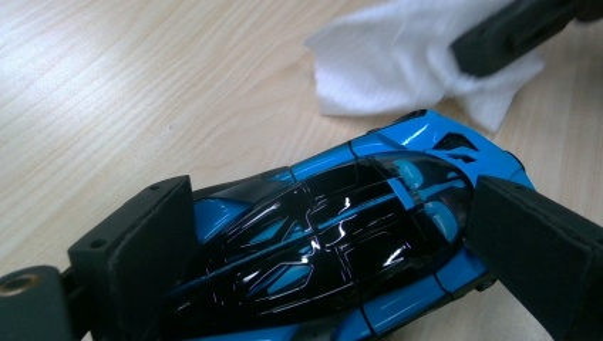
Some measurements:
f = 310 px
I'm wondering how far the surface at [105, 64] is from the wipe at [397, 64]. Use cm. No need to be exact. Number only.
16

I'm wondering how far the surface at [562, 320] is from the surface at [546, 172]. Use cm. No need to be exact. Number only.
11

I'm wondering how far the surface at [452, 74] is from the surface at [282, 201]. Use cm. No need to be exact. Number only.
10

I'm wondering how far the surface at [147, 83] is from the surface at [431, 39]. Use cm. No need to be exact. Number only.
15

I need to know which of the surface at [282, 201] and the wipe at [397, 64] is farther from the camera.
wipe at [397, 64]

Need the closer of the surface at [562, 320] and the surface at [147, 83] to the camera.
surface at [562, 320]

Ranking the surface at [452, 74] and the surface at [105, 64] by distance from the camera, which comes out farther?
surface at [105, 64]

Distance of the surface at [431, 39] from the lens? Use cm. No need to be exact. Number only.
13

